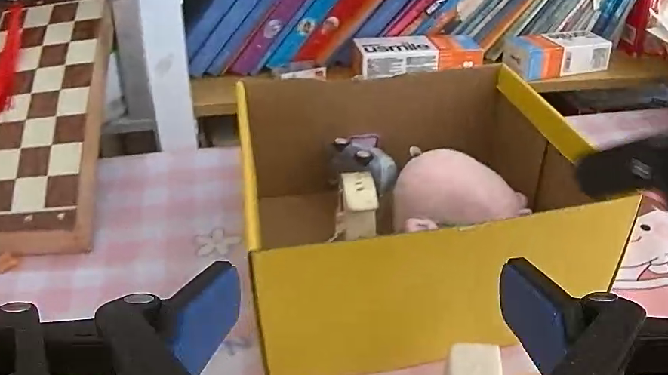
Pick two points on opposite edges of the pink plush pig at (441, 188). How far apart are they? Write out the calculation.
True span ≈ 8.9 cm
Opposite edges: (392, 194), (505, 181)
Span in pixels = √((505 − 392)² + (194 − 181)²) = 114 px
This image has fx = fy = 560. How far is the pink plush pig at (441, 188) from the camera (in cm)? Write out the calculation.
Distance from the camera = focal length × true span / span in pixels = 560 × 8.9 / 114 = 43.7 cm
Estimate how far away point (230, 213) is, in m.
0.49
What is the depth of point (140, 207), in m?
0.49
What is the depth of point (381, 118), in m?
0.49
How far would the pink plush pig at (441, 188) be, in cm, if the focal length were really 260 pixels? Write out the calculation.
Distance from the camera = focal length × true span / span in pixels = 260 × 8.9 / 114 = 20.3 cm
